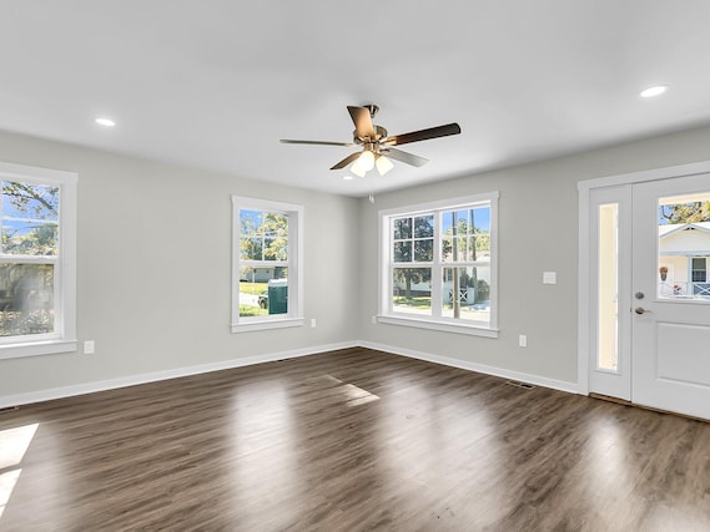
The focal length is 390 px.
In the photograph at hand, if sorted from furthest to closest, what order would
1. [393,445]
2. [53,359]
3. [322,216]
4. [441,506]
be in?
1. [322,216]
2. [53,359]
3. [393,445]
4. [441,506]

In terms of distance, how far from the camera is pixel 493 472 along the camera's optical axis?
2427 millimetres

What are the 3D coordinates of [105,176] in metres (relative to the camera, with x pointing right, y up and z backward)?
(-2.60, 0.94, -4.09)

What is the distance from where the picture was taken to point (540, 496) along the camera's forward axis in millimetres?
2179

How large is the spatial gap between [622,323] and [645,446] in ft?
4.26

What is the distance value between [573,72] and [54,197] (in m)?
4.63

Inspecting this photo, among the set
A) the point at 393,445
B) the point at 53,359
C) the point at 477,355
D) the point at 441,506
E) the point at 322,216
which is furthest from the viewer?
the point at 322,216

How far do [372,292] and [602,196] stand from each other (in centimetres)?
348

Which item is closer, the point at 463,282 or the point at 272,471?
the point at 272,471

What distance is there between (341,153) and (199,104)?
1544 mm

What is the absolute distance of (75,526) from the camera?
192cm

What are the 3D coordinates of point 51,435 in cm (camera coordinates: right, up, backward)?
(-227, -127, -295)

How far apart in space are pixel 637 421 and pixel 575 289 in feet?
4.32

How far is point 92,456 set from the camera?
2.63 metres

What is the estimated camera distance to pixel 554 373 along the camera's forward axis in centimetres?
420

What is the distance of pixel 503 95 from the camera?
274 cm

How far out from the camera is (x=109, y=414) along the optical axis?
339 cm

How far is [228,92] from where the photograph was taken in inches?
107

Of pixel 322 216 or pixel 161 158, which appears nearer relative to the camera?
pixel 161 158

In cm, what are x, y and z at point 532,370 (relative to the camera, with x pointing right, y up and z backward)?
(200, -118, -438)

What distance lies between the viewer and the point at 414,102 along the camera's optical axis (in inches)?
112

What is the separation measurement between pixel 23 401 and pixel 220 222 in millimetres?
2624

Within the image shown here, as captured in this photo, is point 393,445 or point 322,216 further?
point 322,216
